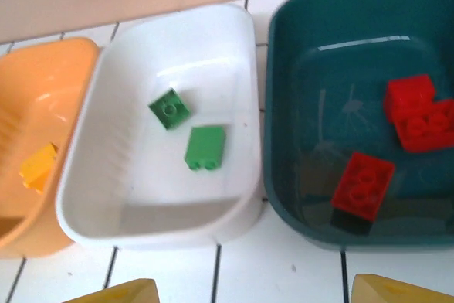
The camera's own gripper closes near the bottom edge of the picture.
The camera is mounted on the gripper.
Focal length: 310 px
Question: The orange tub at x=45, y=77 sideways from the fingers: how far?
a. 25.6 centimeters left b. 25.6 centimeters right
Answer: a

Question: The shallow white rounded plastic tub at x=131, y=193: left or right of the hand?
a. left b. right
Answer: a

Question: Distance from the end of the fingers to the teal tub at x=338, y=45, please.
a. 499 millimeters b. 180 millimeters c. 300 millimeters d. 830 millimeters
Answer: c

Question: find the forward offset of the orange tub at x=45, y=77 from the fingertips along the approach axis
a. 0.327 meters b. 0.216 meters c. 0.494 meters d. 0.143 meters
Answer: a

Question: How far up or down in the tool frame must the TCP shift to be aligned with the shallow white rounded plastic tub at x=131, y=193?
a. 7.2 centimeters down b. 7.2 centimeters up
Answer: a

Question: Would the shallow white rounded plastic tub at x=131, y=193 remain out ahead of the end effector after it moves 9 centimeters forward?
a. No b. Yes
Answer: b

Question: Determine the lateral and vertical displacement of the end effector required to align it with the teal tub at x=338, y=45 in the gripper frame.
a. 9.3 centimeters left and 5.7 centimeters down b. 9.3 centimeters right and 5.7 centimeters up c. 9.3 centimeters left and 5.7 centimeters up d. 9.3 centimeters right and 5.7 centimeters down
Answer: b

